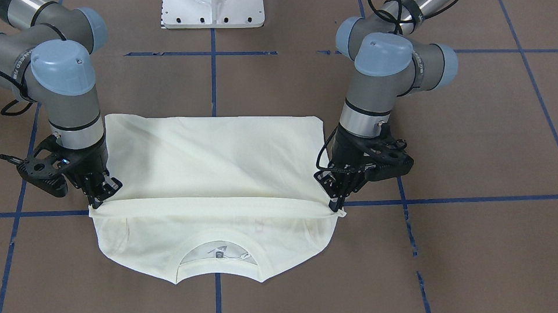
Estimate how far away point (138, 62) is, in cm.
97.3
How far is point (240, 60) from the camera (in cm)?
99.6
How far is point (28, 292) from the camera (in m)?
0.750
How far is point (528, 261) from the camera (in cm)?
81.5
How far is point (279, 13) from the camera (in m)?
1.065
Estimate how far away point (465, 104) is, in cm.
96.9
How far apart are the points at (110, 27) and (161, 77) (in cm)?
20.2
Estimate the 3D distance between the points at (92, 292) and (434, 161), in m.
0.770
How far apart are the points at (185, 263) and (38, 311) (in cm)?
27.6
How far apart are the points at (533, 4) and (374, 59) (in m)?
0.870
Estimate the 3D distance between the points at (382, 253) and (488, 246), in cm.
22.4
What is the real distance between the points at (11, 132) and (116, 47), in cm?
31.2
